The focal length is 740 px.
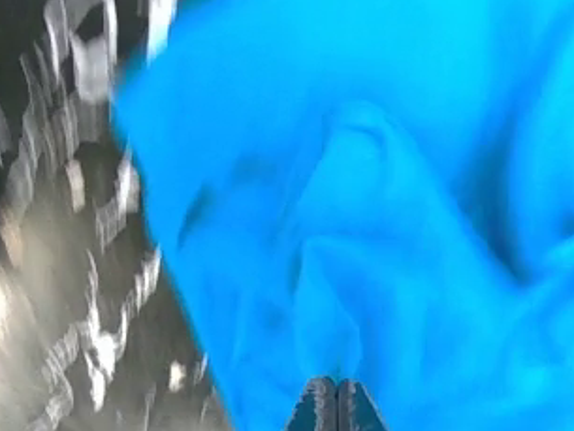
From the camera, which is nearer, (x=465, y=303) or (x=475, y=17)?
(x=465, y=303)

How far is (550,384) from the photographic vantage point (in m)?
0.30

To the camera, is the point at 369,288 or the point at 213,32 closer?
the point at 369,288

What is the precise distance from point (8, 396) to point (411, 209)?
0.588ft

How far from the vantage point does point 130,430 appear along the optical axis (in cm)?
30.5

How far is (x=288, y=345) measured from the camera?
0.30 meters

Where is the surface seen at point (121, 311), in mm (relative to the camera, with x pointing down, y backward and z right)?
(40, -306, -68)

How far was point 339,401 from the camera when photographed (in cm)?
12.8

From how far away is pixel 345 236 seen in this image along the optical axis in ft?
0.96

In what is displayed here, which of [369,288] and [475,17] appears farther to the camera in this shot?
[475,17]

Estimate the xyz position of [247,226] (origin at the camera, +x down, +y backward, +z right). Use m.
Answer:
(0.005, -0.295, -0.015)

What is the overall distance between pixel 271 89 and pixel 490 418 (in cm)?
16.3

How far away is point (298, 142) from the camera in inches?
11.70

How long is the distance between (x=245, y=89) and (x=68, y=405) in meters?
0.15

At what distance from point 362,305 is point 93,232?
0.370 ft

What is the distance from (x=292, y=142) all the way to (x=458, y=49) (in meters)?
0.08

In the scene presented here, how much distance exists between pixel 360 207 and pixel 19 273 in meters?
0.14

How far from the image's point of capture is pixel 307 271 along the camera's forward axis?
11.43 inches

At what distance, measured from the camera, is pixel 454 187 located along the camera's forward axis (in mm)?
299

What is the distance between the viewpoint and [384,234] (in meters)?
0.29

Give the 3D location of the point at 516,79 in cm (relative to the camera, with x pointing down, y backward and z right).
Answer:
(-5.5, -30.2, 9.4)
